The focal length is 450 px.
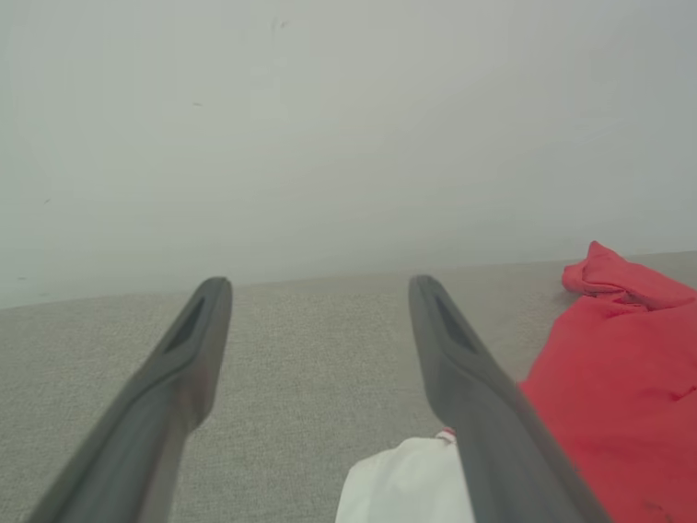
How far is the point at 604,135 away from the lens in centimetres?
69.1

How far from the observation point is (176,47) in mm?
526

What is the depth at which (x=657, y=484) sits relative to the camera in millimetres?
244

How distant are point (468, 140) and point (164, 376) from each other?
2.098ft

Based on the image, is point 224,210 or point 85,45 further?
point 224,210

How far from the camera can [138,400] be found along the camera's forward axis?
2.83 inches

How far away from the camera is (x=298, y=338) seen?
0.379m

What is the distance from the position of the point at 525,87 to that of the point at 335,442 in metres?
0.564

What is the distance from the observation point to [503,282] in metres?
0.480

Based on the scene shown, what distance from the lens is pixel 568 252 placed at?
0.775 meters

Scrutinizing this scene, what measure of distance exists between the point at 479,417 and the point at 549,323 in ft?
1.200

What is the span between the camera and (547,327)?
15.56 inches

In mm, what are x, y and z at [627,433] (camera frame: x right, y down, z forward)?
(167, 103, 270)

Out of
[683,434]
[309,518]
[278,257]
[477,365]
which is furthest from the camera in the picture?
[278,257]

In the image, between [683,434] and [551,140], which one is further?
[551,140]

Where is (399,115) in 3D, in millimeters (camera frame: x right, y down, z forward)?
(68, -200, 615)

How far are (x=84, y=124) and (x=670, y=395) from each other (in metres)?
0.650

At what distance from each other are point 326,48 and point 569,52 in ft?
1.125

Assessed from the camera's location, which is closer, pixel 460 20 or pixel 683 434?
pixel 683 434

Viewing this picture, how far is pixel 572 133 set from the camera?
678 millimetres

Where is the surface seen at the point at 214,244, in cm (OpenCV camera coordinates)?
(-19.4, -2.5, 64.3)

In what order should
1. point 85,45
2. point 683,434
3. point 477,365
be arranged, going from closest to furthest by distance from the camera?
point 477,365
point 683,434
point 85,45

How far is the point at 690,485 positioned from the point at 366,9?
557mm
